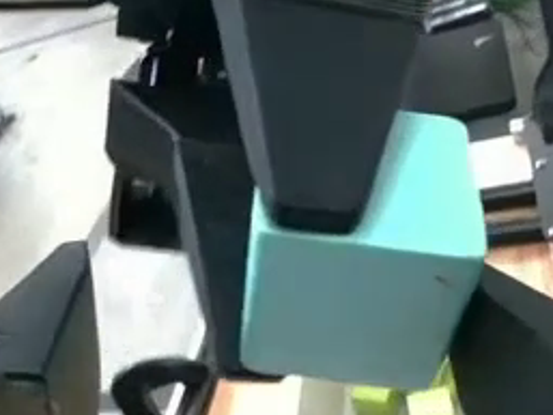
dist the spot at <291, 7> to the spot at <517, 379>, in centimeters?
5.7 cm
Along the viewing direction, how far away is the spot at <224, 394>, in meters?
0.634 m
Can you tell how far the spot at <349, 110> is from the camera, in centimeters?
9.7 cm
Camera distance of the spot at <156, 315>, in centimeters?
225.4 cm
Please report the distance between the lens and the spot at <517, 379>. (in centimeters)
8.1 cm
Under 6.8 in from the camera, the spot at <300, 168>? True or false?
true
